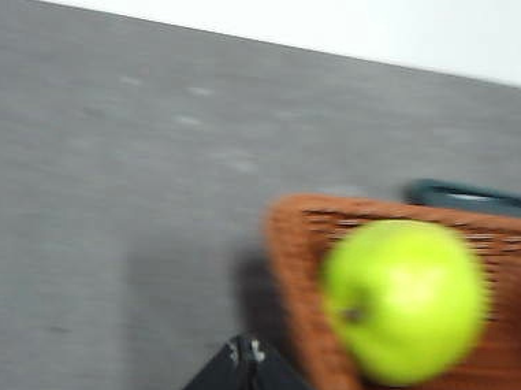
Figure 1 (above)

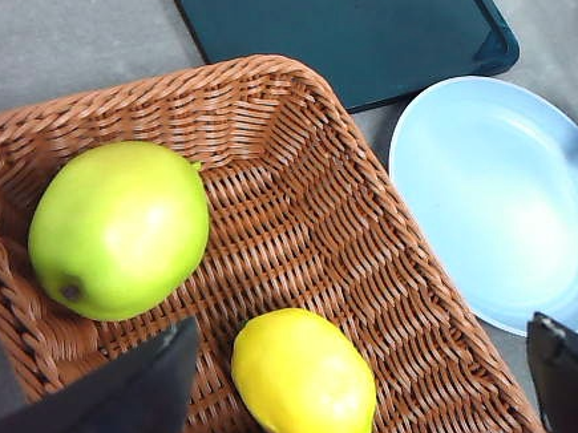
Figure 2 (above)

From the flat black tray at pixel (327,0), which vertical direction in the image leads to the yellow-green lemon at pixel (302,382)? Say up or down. Down
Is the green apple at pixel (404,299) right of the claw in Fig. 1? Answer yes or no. Yes
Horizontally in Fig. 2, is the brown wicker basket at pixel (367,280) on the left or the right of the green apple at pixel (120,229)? Right
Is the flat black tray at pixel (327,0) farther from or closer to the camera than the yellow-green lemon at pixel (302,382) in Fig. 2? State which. Farther
